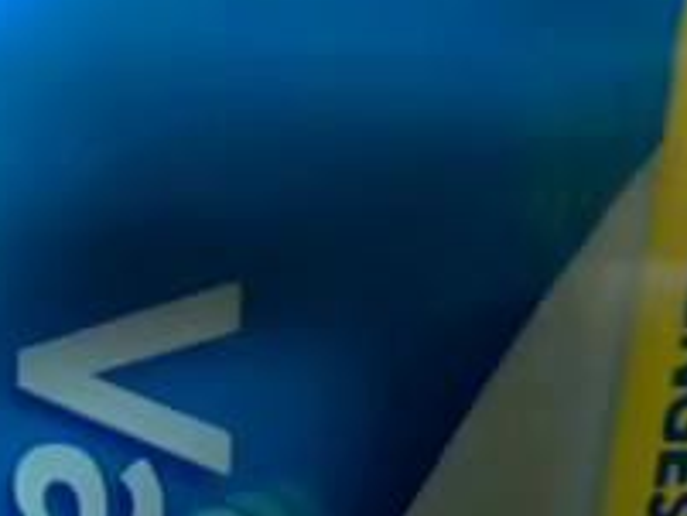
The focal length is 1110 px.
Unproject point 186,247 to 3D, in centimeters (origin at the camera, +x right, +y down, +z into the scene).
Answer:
(-0.7, 0.0, 5.2)

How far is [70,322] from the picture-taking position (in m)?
0.053

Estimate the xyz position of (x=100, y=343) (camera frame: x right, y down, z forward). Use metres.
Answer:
(-0.012, 0.004, 0.053)

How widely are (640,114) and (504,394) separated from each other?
15 millimetres

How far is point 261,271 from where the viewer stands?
5.3 cm

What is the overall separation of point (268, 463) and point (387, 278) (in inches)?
0.45

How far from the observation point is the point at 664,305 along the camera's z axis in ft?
0.188

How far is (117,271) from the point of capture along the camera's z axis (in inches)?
2.04

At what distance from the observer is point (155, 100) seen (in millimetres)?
49

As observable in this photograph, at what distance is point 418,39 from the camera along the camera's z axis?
50mm

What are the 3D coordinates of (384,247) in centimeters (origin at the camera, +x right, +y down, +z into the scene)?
(0.2, 0.0, 5.3)

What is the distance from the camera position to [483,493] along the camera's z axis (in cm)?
6.0

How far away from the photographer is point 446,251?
5.4cm

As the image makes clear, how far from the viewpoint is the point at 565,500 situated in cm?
6.1

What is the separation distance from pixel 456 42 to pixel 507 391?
1.8cm
